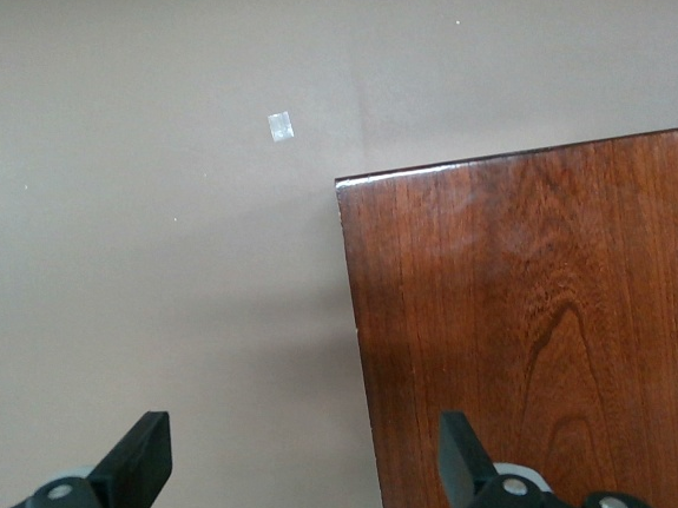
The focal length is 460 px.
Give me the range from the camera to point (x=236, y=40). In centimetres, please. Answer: approximately 51.3 centimetres
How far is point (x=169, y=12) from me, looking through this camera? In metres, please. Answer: approximately 0.510 metres
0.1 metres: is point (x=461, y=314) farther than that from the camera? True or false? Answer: true
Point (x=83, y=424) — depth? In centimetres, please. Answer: approximately 57.5 centimetres
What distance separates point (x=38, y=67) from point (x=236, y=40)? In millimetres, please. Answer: approximately 233 millimetres
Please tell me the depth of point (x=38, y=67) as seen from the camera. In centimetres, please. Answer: approximately 52.0 centimetres
